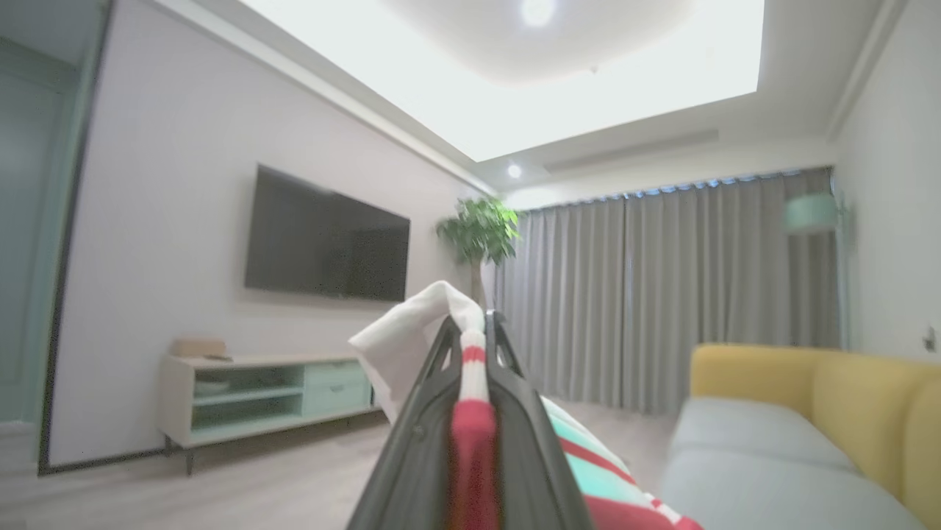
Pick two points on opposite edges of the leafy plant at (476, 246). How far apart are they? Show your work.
Real span: about 69.8 cm
Edges: (437, 225), (502, 260)
Span in the image = sqrt((502 - 437)^2 + (260 - 225)^2) = 74 px
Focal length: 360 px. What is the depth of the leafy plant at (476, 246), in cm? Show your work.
Depth = focal length * real span / span in the image = 360 * 69.8 / 74 = 339.6 cm
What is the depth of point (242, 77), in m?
2.047
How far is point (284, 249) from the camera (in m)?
2.166
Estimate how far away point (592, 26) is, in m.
2.081
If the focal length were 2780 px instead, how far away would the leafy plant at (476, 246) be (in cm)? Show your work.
Depth = focal length * real span / span in the image = 2780 * 69.8 / 74 = 2622.2 cm
